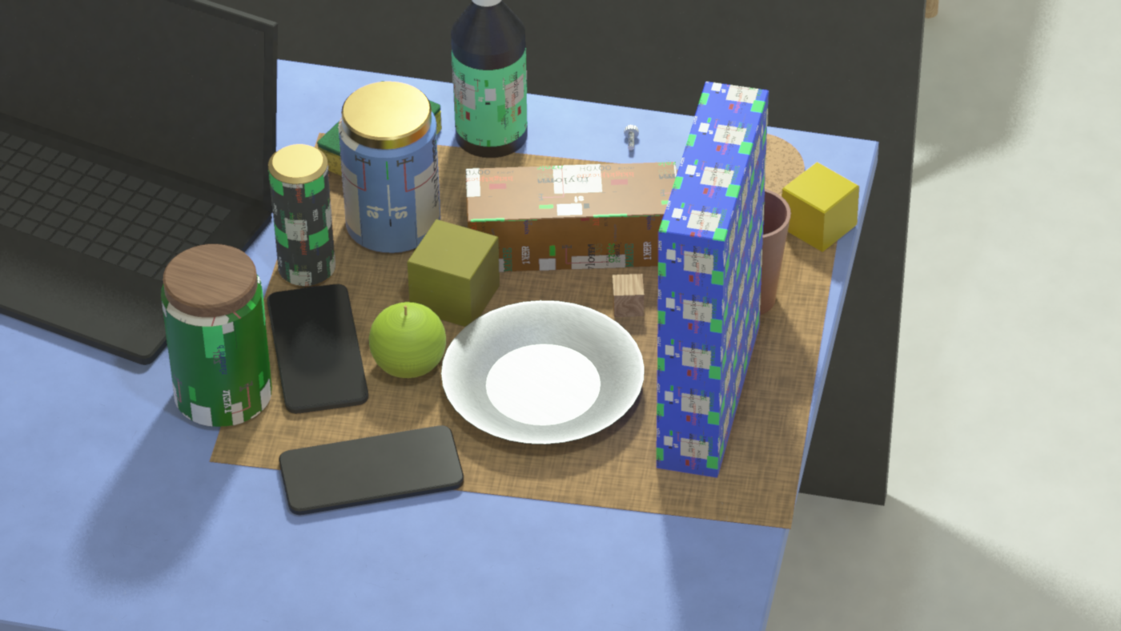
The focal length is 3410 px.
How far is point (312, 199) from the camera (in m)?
3.050
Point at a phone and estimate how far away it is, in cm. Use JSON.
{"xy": [317, 348], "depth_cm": 305.5}
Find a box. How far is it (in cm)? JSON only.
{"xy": [572, 214], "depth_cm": 309.6}
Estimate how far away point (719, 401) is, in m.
2.880
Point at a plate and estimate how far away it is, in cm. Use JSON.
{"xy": [542, 371], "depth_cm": 303.7}
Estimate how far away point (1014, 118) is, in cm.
445.5
